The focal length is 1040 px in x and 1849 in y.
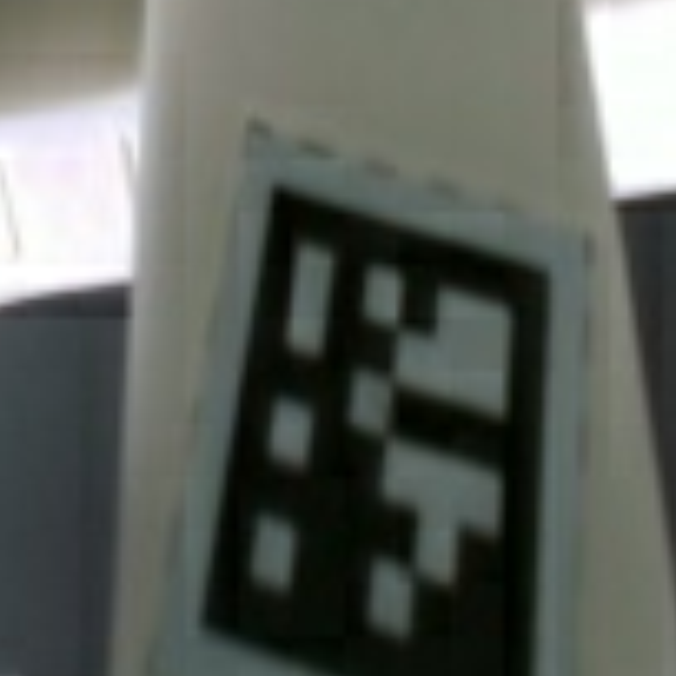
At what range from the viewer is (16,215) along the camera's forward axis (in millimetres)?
162

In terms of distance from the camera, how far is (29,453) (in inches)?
8.99

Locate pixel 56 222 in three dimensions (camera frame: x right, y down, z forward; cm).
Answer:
(-4.4, -1.0, 16.3)

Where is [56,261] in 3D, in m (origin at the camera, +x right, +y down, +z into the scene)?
(-0.045, -0.007, 0.166)

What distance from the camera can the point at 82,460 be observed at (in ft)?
0.75

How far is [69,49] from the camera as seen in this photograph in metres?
0.16

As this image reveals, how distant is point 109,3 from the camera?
164mm

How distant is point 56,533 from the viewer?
0.24 metres

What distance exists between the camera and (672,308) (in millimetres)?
214

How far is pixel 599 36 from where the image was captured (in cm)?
15.3

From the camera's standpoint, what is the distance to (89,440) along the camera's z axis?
0.23 metres
